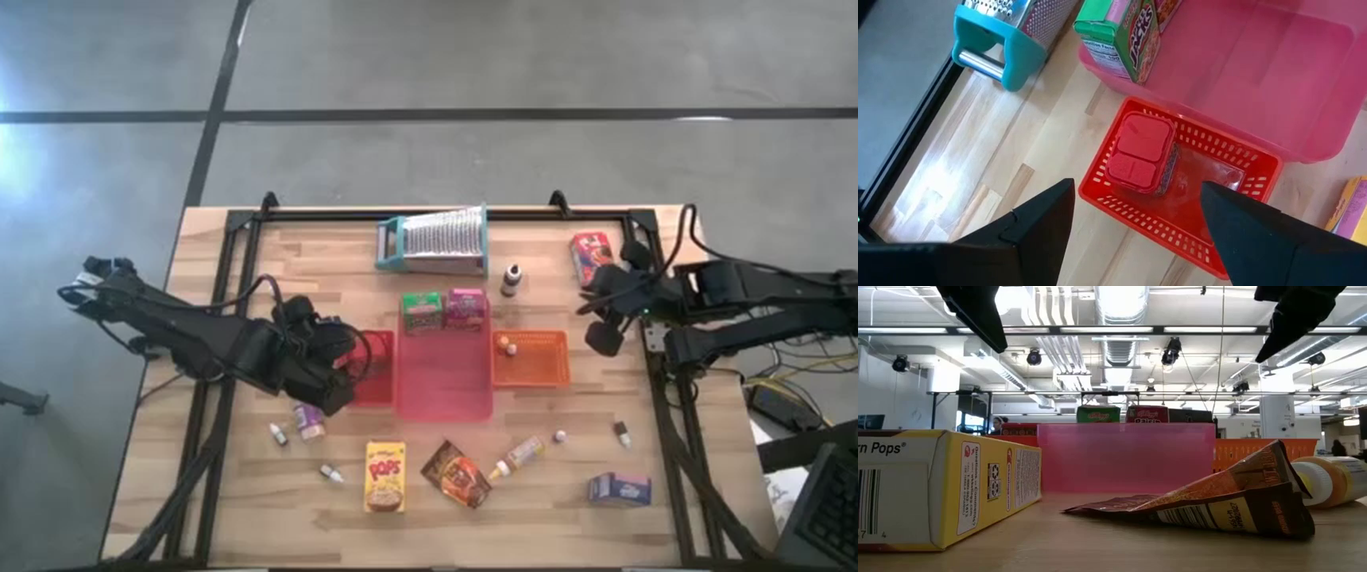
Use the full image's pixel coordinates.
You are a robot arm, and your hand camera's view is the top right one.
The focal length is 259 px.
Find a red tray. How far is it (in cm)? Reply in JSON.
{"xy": [1111, 205], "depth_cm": 25.5}
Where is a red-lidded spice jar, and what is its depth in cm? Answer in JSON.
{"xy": [1138, 152], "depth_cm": 21.6}
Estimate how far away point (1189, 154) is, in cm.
28.5
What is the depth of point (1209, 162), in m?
0.277
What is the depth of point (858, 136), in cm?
146.0
